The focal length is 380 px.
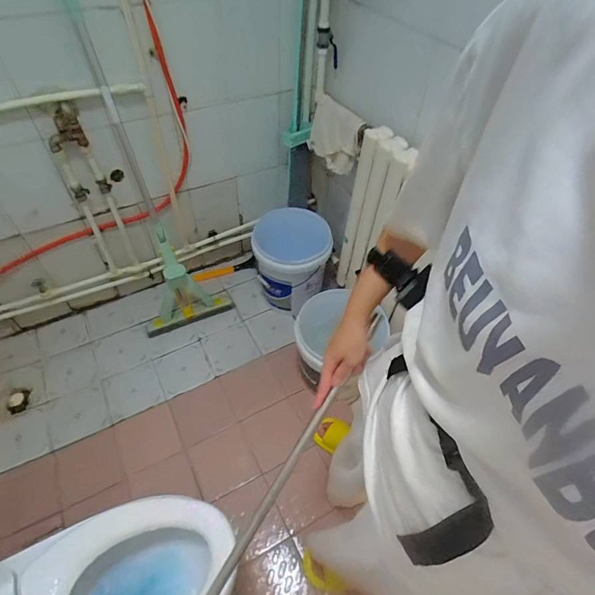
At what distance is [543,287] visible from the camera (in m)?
0.216

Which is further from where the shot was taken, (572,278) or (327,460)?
(327,460)

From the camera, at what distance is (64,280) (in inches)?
55.46

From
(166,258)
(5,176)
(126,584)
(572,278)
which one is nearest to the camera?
(572,278)

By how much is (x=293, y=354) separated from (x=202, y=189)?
0.733 m

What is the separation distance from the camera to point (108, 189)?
124.7 centimetres

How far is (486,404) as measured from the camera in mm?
269

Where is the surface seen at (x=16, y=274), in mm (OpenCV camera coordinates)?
(-953, -78, 1292)

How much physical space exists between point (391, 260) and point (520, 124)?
0.299 m

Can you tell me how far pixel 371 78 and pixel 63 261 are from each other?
123.0cm

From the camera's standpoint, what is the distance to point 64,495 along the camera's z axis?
1.178m

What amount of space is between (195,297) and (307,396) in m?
0.633

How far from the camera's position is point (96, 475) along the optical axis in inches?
48.26

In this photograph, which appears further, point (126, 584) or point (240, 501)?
point (240, 501)

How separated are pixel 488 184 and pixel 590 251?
3.55 inches

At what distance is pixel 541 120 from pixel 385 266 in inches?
12.39

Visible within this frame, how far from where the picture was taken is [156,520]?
2.751ft

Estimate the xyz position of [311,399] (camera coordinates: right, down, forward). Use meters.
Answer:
(0.054, 0.387, 1.442)

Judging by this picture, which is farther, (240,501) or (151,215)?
(151,215)

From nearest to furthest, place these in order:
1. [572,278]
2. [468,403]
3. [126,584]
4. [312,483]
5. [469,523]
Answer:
[572,278] < [468,403] < [469,523] < [126,584] < [312,483]

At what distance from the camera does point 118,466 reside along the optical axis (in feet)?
4.091

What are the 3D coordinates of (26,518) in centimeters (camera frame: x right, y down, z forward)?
(-79.8, 65.1, 112.2)

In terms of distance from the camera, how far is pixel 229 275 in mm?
1747
